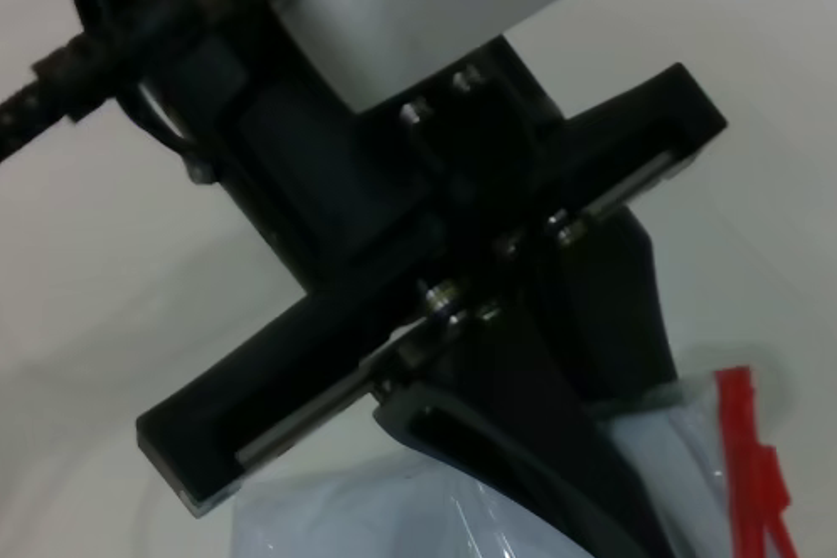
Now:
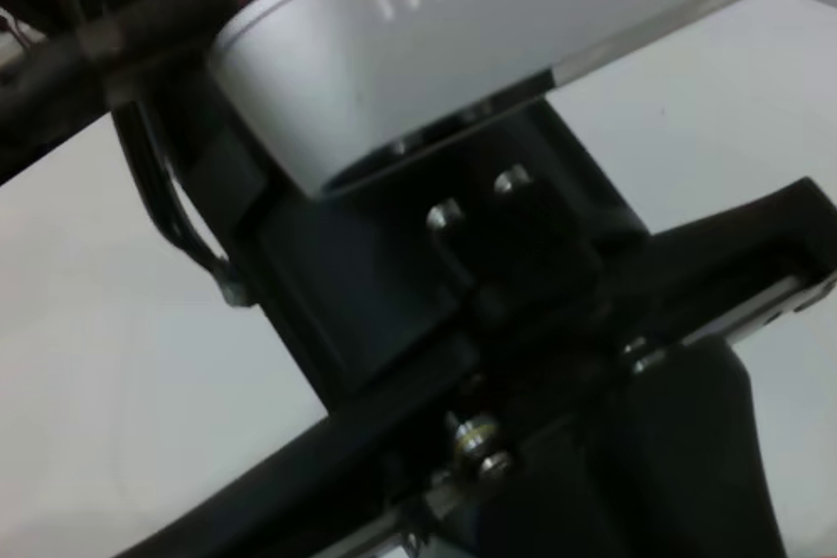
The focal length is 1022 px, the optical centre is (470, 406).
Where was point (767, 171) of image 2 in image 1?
[636, 73]
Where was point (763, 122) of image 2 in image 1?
[634, 22]
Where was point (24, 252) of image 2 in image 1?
out of view
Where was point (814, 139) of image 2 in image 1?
[679, 44]
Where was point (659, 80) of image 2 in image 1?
out of view
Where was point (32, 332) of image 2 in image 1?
out of view
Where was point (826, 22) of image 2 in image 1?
out of view
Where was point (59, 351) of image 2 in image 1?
out of view
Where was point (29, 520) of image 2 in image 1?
out of view
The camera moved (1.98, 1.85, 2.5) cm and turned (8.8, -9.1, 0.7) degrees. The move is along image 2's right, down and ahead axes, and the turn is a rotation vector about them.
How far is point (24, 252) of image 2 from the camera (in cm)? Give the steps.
In image 1: out of view, so can't triangulate
Estimated depth ≈ 58.5 cm
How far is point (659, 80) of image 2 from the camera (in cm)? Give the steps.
In image 1: out of view, so can't triangulate
Estimated depth ≈ 46.0 cm
